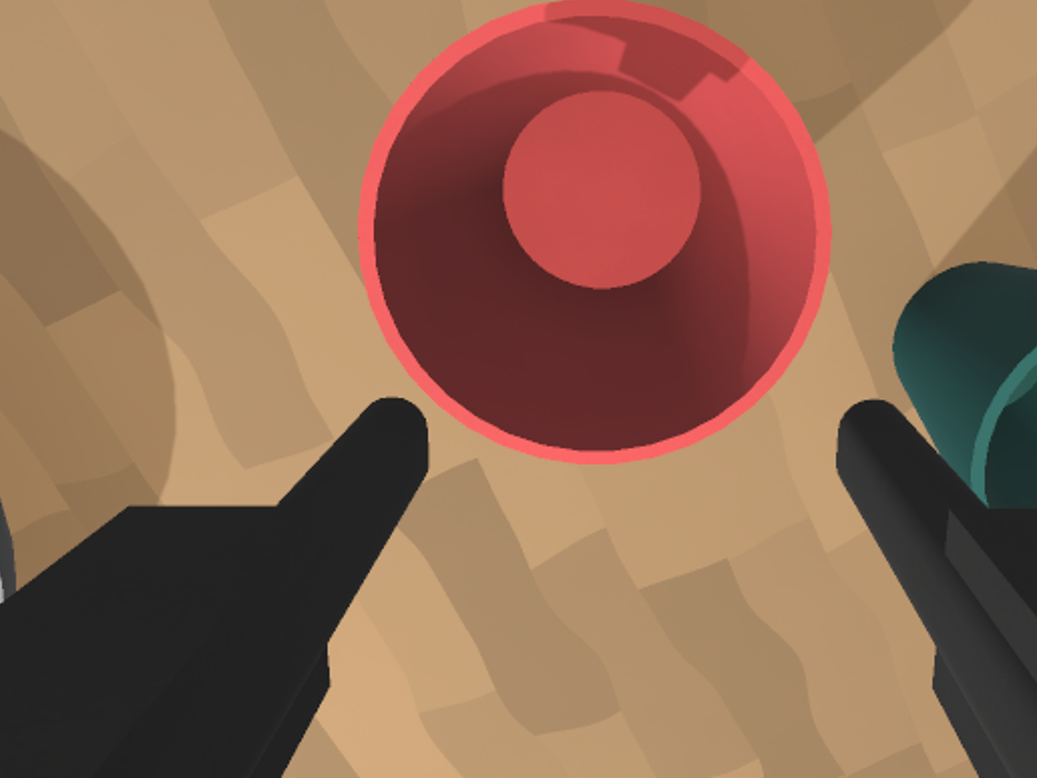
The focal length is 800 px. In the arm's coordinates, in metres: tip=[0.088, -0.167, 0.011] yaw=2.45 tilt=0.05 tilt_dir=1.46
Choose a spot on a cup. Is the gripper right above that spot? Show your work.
Cup: pixel (593, 232)
Where the gripper would land: (626, 332)
Offset right in the image ≈ -0.009 m
Offset up in the image ≈ 0.022 m
Image right, in the arm's axes = (cos(yaw), sin(yaw)) = (cos(2.45), sin(2.45)) = (-0.770, 0.638)
Image up, in the arm's axes = (-sin(yaw), cos(yaw)) = (-0.638, -0.770)
Move = offset right × image right + offset up × image up = -0.009 × (-0.770, 0.638) + 0.022 × (-0.638, -0.770) = (-0.007, -0.023) m
Target = tip + move = (0.088, -0.167) + (-0.007, -0.023) = (0.081, -0.190) m
Length of the move = √((-0.007)² + (-0.023)²) = 0.024 m
Lined up (within 0.02 m)? 0.024 ≥ 0.02, so no
